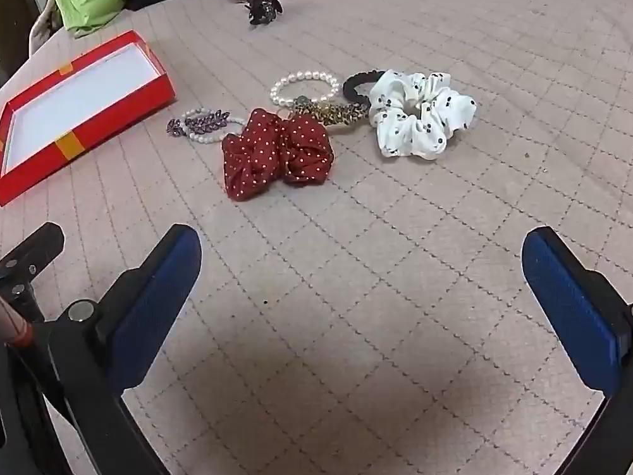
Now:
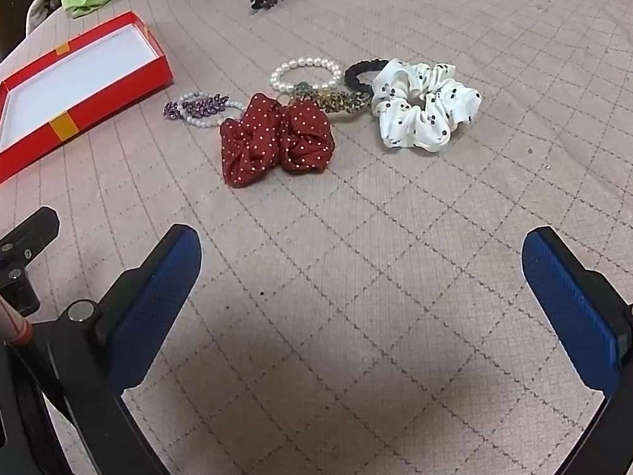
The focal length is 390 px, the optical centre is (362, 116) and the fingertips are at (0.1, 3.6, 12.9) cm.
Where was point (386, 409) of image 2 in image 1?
[387, 411]
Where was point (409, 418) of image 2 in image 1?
[410, 420]
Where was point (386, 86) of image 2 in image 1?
[382, 97]
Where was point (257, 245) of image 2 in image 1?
[260, 255]
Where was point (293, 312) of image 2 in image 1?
[296, 320]
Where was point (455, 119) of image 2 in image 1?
[451, 127]
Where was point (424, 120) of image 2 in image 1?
[420, 129]
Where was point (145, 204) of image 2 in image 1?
[151, 218]
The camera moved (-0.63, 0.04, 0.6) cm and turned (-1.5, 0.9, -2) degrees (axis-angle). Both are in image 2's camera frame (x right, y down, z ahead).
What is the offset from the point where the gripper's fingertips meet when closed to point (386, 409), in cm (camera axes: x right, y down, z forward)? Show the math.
Match in image 1: (387, 411)
Lens distortion: too large to triangulate
Depth by eye ~ 14.8 cm
Right of the camera ~ 1.1 cm
Down from the camera ~ 14.1 cm
From the fingertips = (right, down, depth) - fingertips = (1.1, 14.1, 14.8) - (0.1, 3.6, 12.9) = (1.0, 10.5, 1.9) cm
Is that point where the fingertips would close? no
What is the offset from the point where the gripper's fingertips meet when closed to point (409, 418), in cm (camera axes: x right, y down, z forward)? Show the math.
Match in image 1: (410, 420)
Lens distortion: too large to triangulate
Depth by eye ~ 14.3 cm
Right of the camera ~ 2.2 cm
Down from the camera ~ 14.3 cm
From the fingertips = (right, down, depth) - fingertips = (2.2, 14.3, 14.3) - (0.1, 3.6, 12.9) = (2.1, 10.7, 1.4) cm
Is that point where the fingertips would close? no
